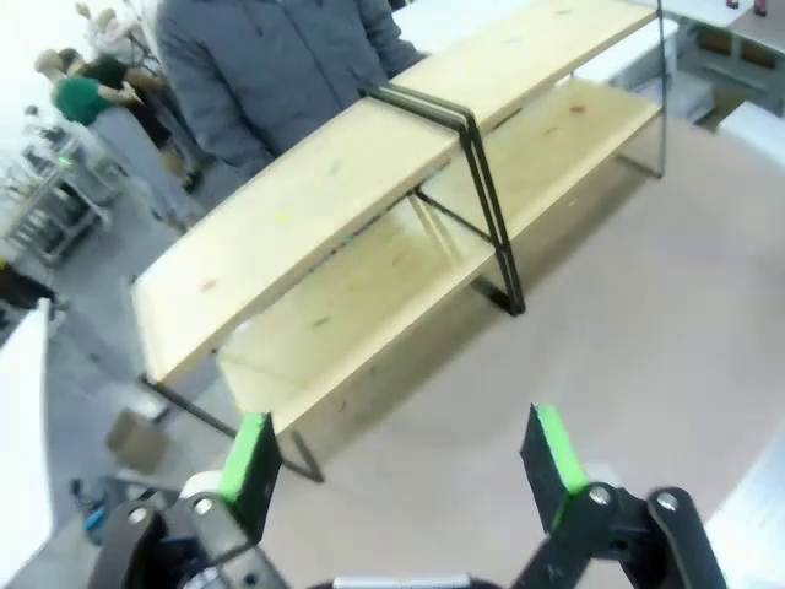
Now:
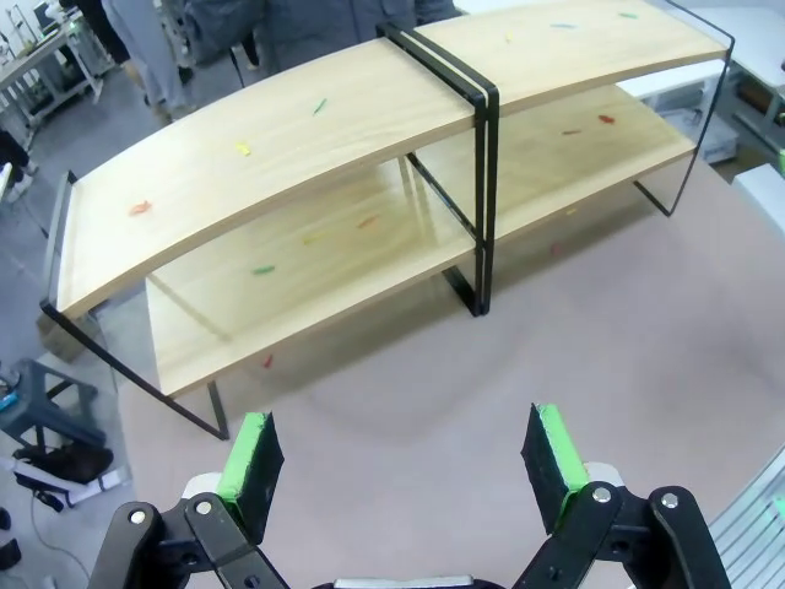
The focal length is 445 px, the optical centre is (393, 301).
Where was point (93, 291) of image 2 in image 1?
[187, 357]
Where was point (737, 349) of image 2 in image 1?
[757, 272]
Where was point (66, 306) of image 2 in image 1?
[164, 375]
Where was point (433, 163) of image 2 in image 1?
[440, 195]
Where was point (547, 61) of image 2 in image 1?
[506, 77]
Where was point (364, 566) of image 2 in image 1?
[475, 562]
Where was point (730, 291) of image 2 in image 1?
[735, 224]
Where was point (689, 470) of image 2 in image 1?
[746, 391]
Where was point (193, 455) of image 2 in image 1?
[293, 507]
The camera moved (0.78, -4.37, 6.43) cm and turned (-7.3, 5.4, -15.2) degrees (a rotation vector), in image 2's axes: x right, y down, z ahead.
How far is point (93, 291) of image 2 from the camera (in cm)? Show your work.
Same point in image 1: (187, 357)
Lens distortion: too large to triangulate
Depth by eye ≈ 30.5 cm
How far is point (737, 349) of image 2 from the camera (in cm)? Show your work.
Same point in image 1: (757, 272)
Lens distortion: too large to triangulate
Depth by eye ≈ 53.4 cm
